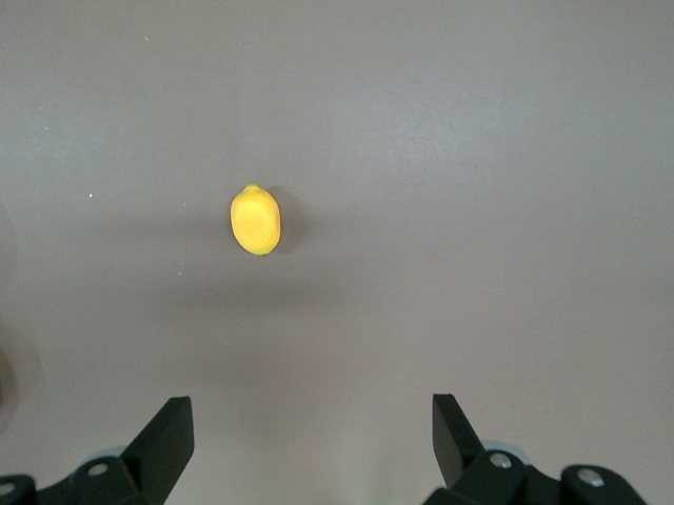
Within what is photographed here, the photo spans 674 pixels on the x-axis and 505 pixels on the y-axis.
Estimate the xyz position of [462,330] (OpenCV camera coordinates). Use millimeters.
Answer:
(174, 109, 577)

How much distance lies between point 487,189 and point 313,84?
10.35 inches

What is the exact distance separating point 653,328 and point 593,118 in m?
0.307

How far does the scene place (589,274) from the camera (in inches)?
21.82

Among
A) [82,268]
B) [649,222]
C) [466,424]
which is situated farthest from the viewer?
[82,268]

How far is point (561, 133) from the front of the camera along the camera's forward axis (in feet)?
1.696

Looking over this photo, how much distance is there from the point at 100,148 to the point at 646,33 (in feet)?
2.306

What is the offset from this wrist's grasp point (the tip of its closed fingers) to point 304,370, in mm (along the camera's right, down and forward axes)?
(-40, 112, 433)

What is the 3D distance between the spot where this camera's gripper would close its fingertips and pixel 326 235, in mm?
400

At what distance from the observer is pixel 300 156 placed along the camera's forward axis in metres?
0.534

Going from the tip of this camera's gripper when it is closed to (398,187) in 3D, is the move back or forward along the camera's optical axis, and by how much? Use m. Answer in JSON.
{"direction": "forward", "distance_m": 0.374}

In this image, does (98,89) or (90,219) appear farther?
(90,219)

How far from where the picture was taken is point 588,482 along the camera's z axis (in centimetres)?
9.4

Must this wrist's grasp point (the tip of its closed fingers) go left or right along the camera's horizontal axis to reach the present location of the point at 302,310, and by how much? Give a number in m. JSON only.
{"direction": "left", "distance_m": 0.041}

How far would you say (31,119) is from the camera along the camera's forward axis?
53.4cm

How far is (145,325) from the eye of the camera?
0.590 meters

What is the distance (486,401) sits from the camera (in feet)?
1.964

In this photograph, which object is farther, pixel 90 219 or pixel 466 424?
pixel 90 219

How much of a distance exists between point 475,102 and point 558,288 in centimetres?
27.7

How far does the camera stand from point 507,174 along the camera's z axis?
0.530 meters

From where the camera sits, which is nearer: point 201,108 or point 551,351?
point 201,108

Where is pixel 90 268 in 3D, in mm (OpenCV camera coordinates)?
(-355, 21, 575)

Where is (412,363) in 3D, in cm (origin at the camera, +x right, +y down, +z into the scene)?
(10.5, 15.8, 58.9)

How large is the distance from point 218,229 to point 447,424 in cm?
48.3

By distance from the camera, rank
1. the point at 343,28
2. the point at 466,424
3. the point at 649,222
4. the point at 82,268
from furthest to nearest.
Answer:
the point at 82,268 → the point at 649,222 → the point at 343,28 → the point at 466,424

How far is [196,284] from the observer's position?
0.575 meters

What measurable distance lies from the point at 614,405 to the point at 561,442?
0.094m
